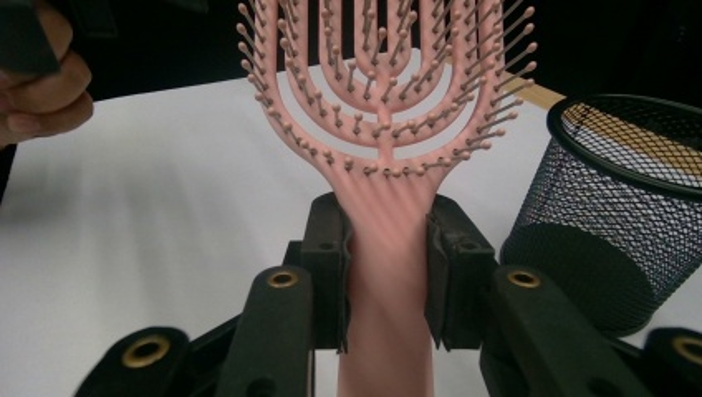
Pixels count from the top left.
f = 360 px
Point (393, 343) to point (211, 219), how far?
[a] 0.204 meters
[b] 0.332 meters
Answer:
a
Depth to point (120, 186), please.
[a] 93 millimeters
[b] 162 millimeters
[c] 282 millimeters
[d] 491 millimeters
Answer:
c
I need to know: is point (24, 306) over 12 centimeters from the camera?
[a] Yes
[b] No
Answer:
a
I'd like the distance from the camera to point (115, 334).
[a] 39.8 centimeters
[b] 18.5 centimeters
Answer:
b
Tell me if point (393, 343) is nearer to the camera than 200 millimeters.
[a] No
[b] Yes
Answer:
b
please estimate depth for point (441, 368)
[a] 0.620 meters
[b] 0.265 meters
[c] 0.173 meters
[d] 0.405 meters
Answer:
c
